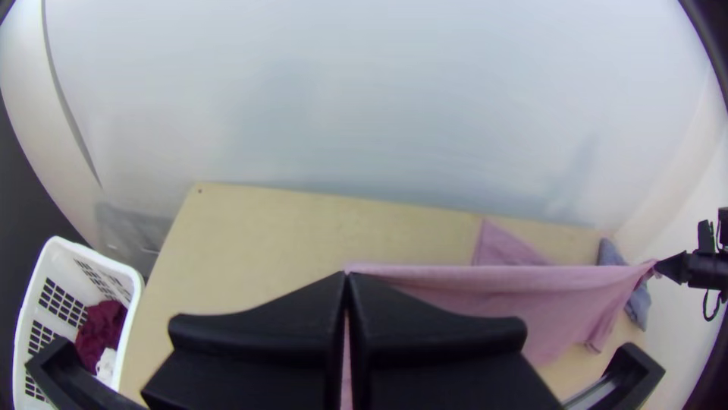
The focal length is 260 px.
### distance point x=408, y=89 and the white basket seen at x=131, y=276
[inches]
21.6 inches

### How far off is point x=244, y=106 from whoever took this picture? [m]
0.371 meters

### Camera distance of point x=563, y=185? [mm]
472 millimeters

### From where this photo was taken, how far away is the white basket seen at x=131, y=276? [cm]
32.8 centimeters

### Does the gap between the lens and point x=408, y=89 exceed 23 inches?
No

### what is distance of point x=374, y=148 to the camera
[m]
0.435 meters

